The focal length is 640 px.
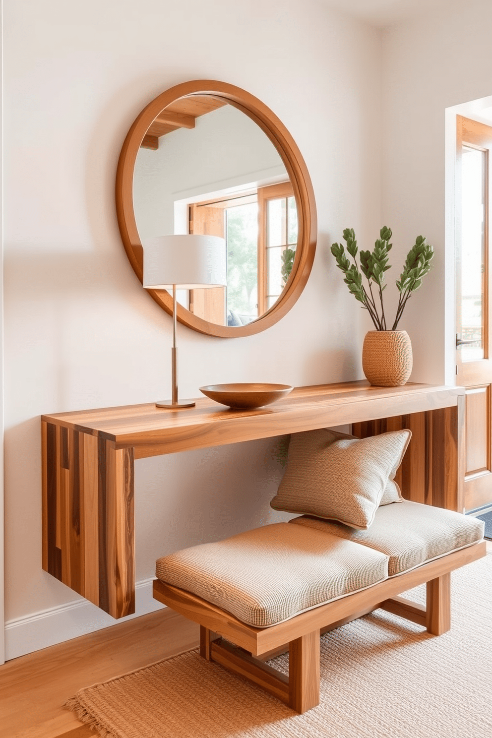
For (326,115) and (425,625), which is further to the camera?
(326,115)

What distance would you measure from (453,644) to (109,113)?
6.96 ft

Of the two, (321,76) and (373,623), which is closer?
(373,623)

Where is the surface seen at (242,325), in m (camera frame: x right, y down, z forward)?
(-0.01, -0.18, 2.60)

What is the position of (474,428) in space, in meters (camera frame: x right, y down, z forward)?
(1.22, 0.32, 3.40)

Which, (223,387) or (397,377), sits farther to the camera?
(397,377)

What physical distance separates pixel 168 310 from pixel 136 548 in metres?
0.88

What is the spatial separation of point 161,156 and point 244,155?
42cm

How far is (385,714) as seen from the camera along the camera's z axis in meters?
1.70

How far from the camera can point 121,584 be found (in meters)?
1.69

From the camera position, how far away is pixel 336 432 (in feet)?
7.85

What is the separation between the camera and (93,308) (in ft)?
7.15

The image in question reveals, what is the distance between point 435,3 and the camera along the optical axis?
9.51 feet

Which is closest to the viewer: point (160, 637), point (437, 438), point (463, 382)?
point (160, 637)

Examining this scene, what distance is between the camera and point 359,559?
5.99 ft

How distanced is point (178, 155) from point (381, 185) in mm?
1292

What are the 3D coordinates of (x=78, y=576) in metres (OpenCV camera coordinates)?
(-0.49, 0.60, 1.85)

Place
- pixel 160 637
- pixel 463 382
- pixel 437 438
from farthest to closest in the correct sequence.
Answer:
pixel 463 382
pixel 437 438
pixel 160 637

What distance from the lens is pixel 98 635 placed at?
2.17 meters

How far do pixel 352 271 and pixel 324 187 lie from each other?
429mm

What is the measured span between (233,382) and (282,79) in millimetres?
1331

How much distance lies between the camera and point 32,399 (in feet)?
6.66

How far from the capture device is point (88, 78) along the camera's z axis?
2.13 metres
